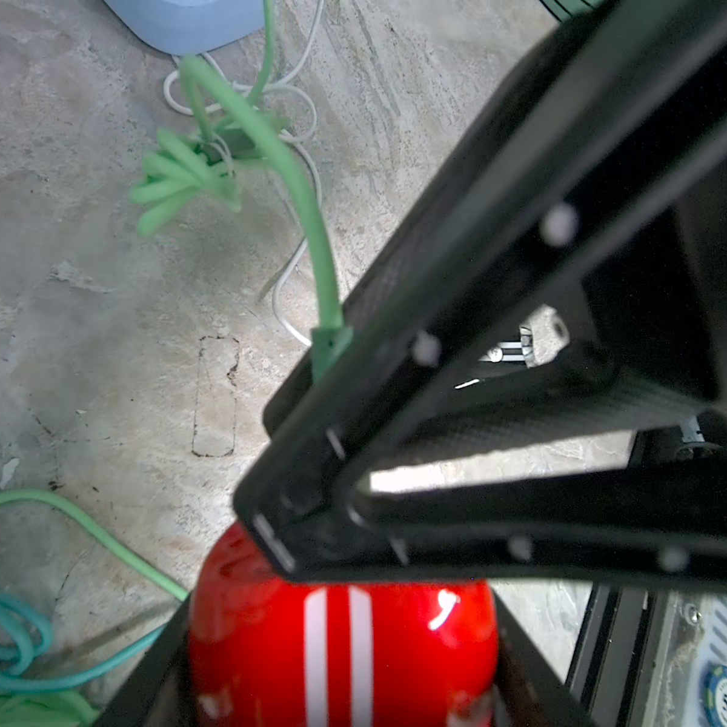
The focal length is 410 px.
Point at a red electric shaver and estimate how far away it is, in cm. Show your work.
Location: (334, 649)
Edges: (191, 625), (497, 625)
Apparent size = 497 - 191 = 306 px
Physical size ≈ 5.2 cm
Distance from the camera = focal length * physical size / apparent size = 410 * 5.2 / 306 = 7.0 cm
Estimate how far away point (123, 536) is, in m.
0.167
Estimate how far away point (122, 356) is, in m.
0.181
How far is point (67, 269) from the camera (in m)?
0.181
